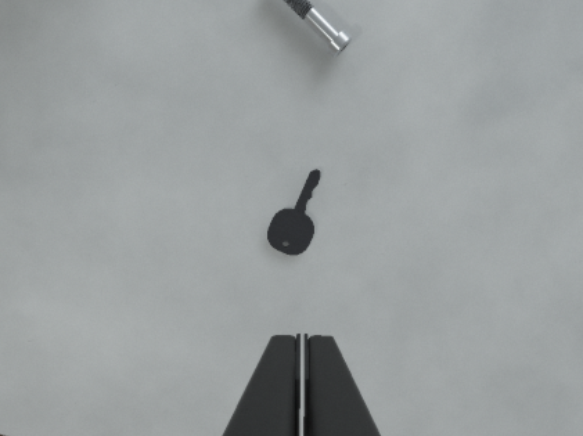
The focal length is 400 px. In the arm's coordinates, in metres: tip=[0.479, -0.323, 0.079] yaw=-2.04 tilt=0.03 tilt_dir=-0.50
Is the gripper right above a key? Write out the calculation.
Key: at (294, 222)
Going straight down, the gripper lands at: (302, 240)
Offset right in the image ≈ -0.005 m
Offset up in the image ≈ 0.011 m
Image right, in the arm's axes = (cos(yaw), sin(yaw)) = (cos(-2.04), sin(-2.04)) = (-0.452, -0.892)
Image up, in the arm's axes = (-sin(yaw), cos(yaw)) = (0.892, -0.452)
Move = offset right × image right + offset up × image up = -0.005 × (-0.452, -0.892) + 0.011 × (0.892, -0.452) = (0.012, -0.001) m
Target = tip + move = (0.479, -0.323) + (0.012, -0.001) = (0.491, -0.324) m
Length of the move = √(0.012² + (-0.001)²) = 0.012 m
Lined up (within 0.02 m)? 0.012 < 0.02, so yes
